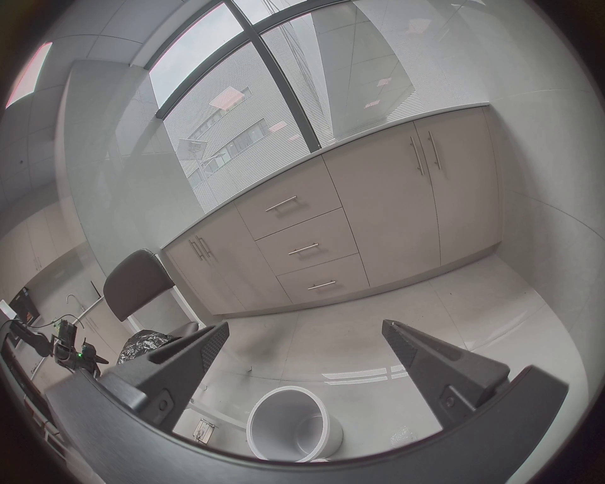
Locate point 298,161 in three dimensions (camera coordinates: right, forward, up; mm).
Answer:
(-15, 594, 314)

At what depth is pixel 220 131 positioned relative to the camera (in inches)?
41.92

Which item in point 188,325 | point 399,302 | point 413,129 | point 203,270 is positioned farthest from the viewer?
point 203,270

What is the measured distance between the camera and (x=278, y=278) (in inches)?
34.14

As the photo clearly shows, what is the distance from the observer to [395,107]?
0.82 metres

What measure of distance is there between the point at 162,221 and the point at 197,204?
1.348ft

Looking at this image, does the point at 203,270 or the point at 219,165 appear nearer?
the point at 203,270

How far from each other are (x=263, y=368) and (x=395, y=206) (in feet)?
3.27

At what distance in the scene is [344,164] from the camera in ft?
1.84

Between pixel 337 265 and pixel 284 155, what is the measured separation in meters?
0.84

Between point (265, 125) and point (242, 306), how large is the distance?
1285 millimetres

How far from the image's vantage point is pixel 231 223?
2.536 ft

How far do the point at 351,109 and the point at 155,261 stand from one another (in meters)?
1.38

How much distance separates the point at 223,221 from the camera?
0.78 meters

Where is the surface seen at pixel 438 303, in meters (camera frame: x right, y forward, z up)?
(0.646, 0.605, -0.287)

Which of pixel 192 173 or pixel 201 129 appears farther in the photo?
pixel 192 173

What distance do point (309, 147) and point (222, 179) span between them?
31.73 inches

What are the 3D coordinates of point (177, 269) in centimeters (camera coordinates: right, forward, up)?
(-96.1, 105.4, -20.9)

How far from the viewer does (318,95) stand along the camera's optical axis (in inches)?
33.44

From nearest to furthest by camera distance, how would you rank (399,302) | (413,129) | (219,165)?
(413,129) → (399,302) → (219,165)

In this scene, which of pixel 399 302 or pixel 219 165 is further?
pixel 219 165

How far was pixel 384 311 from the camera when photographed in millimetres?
740

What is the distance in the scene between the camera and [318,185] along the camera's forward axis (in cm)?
61.5
